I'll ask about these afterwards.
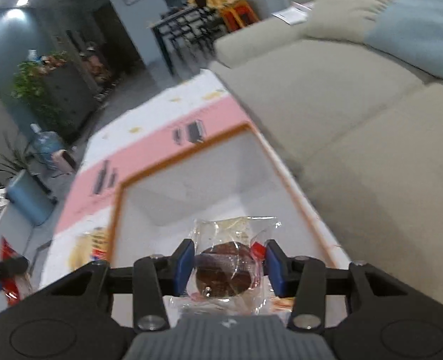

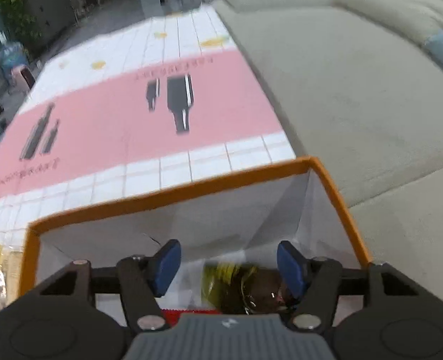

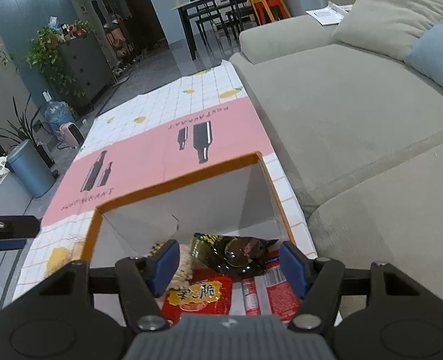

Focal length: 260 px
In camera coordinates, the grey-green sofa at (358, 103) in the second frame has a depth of 0.36 meters.
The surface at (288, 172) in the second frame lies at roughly 0.17 meters from the camera.
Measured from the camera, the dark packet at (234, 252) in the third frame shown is 0.29 meters away.
